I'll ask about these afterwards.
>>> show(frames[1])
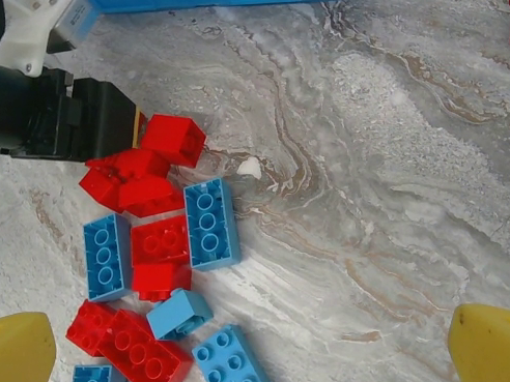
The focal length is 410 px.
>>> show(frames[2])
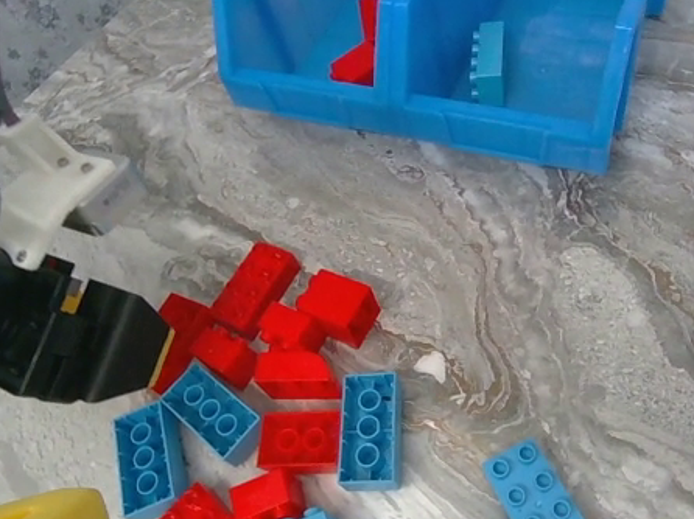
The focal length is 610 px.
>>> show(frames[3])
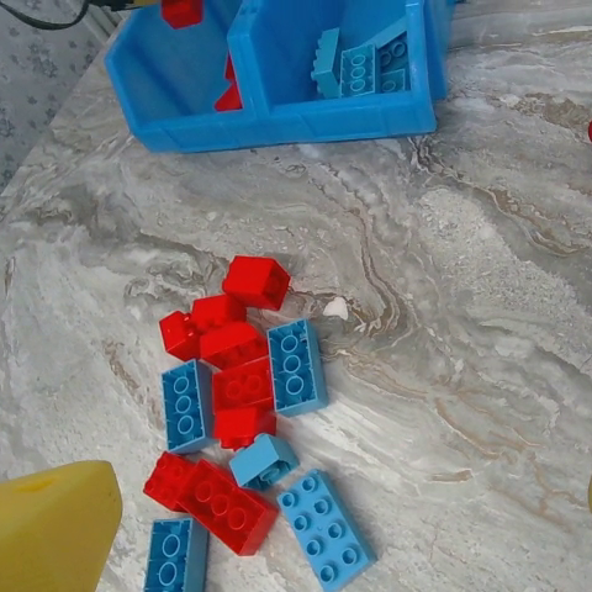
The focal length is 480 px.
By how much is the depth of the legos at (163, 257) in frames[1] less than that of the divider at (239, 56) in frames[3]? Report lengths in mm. 94 mm
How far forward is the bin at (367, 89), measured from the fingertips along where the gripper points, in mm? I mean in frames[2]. approximately 385 mm
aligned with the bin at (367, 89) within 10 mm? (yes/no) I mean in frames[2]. no
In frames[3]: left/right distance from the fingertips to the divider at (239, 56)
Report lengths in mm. 90 mm to the left
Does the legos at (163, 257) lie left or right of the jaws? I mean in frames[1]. left
